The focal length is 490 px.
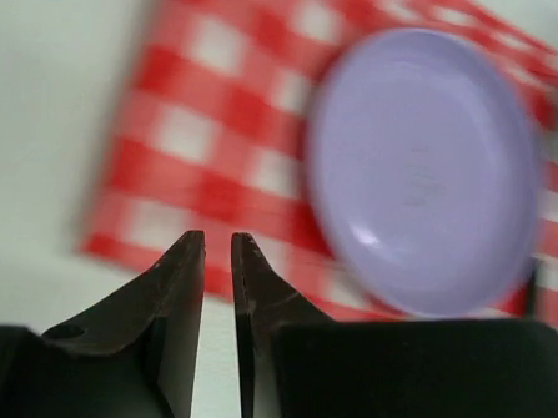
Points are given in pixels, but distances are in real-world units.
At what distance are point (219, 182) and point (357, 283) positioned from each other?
114 mm

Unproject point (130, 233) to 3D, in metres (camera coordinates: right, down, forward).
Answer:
(-0.077, 0.013, 0.248)

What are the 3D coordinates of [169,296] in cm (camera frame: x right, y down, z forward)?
(-2.1, 1.7, 9.2)

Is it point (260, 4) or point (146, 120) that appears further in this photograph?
point (260, 4)

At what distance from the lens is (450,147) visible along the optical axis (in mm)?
370

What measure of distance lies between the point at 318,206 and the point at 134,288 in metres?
0.209

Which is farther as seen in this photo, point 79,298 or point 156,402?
point 79,298

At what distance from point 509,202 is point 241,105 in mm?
227

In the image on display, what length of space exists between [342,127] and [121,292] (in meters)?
0.251

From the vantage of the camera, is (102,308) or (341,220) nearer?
(102,308)

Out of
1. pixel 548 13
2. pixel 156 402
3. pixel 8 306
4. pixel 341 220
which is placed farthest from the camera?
pixel 548 13

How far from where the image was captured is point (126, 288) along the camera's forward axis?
96mm

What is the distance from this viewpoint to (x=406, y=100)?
0.354 meters

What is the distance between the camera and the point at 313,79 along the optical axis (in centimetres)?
32.1

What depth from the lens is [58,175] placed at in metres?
0.259

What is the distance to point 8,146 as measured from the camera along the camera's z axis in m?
0.249

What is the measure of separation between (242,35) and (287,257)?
13.6 cm

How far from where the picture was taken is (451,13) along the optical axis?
387mm

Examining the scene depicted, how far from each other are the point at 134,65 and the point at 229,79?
0.058 m

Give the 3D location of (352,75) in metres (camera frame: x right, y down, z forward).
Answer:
(0.048, -0.087, 0.319)

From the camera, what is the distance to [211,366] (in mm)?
289

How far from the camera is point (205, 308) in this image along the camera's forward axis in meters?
0.290

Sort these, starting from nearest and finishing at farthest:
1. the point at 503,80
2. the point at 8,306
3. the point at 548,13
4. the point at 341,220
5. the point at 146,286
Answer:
the point at 146,286 → the point at 8,306 → the point at 341,220 → the point at 503,80 → the point at 548,13
